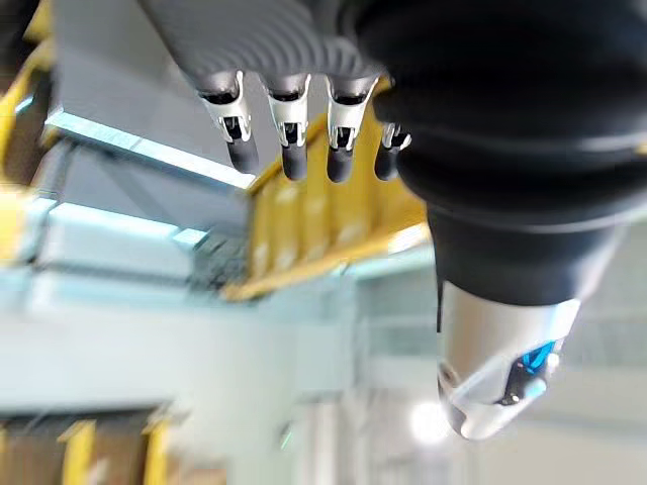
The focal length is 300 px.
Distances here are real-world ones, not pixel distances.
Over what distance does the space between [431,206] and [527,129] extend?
0.03 meters

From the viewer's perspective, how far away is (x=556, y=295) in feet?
0.22

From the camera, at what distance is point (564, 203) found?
0.169 ft

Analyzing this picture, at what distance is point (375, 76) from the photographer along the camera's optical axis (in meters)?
0.08

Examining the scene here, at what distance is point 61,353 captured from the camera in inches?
75.60

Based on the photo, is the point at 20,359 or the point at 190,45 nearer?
the point at 190,45

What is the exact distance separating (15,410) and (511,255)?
104.84 inches

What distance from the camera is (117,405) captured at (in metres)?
2.08

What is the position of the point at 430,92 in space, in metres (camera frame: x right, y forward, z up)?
(0.020, 0.062, 0.033)

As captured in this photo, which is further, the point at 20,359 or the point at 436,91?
the point at 20,359

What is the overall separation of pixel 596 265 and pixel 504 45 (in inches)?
1.87

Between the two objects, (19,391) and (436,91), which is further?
(19,391)

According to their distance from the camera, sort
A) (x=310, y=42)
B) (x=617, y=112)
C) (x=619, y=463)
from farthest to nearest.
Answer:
1. (x=619, y=463)
2. (x=310, y=42)
3. (x=617, y=112)

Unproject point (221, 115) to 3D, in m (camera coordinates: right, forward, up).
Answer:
(-0.047, 0.129, 0.058)

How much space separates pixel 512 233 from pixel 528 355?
66 millimetres

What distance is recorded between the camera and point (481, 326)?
8.6 centimetres

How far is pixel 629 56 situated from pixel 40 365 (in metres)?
2.65

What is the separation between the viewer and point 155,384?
225.5 centimetres

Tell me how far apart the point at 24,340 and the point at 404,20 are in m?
2.61

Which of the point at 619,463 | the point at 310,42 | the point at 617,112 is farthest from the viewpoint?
the point at 619,463

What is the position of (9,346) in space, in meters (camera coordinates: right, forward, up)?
(-1.886, 1.749, -0.549)

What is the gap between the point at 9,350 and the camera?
174.6cm

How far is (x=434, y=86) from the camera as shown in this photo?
0.202 ft
